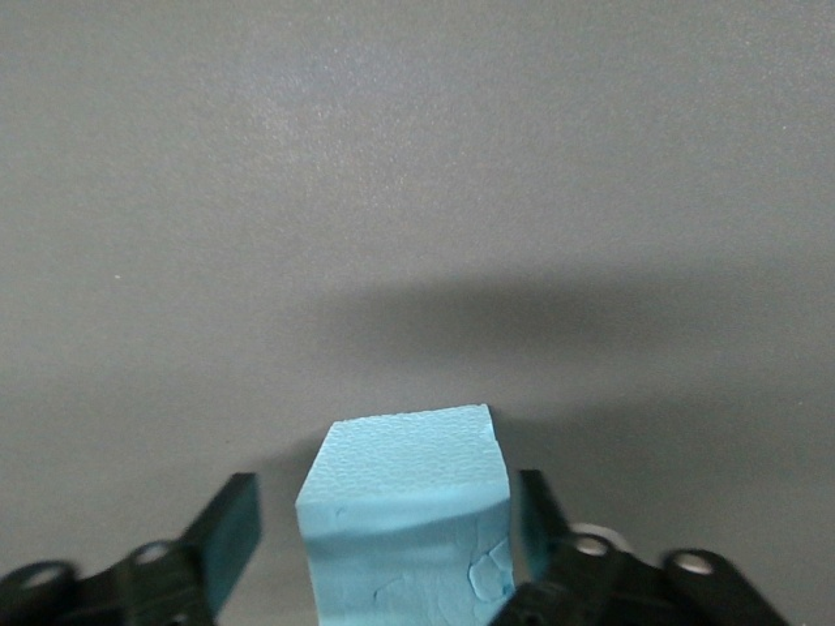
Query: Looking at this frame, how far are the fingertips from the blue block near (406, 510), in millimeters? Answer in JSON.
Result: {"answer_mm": 37}
